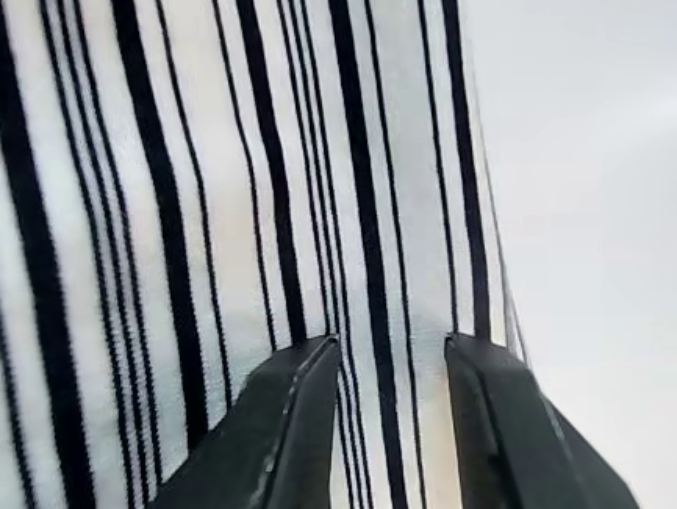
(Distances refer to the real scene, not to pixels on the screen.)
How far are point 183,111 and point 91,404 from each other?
0.05 meters

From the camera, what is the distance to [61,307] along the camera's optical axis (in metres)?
0.08

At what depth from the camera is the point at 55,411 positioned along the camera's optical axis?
76mm

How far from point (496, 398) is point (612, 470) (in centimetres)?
1.8

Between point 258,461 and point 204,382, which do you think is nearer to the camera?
point 258,461

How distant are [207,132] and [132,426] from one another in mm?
52

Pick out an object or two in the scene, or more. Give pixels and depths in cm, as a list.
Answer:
- cloth [368,196]: 10.8 cm

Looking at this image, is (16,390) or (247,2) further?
(247,2)

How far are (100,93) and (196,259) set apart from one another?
29 mm

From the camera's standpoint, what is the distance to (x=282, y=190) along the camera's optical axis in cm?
9.8

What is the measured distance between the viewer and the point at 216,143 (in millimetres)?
92

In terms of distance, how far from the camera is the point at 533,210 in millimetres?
140

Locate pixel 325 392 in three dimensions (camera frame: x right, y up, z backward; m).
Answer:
(-0.003, -0.027, -0.092)

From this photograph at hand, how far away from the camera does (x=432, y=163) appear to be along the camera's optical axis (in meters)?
0.12

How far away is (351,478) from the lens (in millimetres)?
100

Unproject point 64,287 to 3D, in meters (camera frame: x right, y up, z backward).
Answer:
(-0.041, -0.005, -0.079)

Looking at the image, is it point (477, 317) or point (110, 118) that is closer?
point (110, 118)

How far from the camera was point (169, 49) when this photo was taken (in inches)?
3.54
